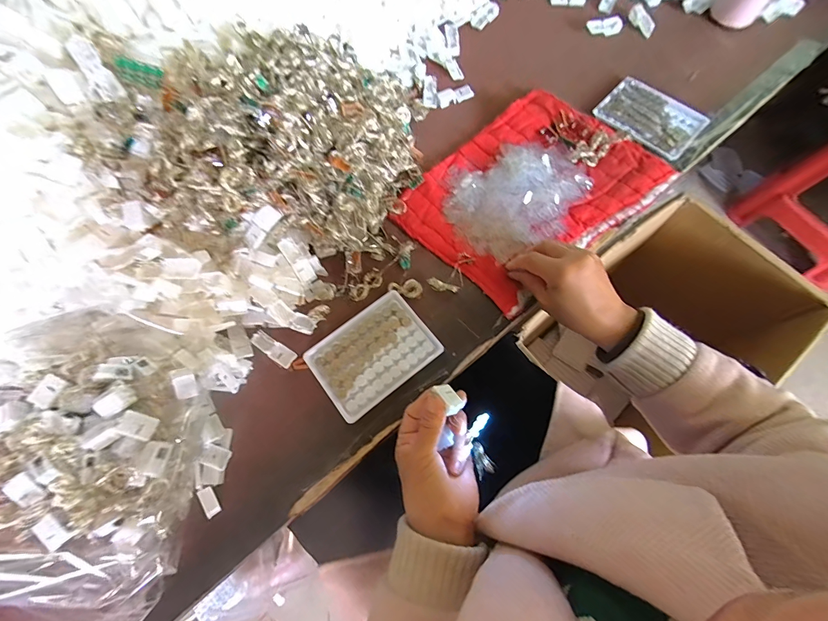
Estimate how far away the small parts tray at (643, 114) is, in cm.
51.7
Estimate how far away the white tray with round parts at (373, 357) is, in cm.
41.3
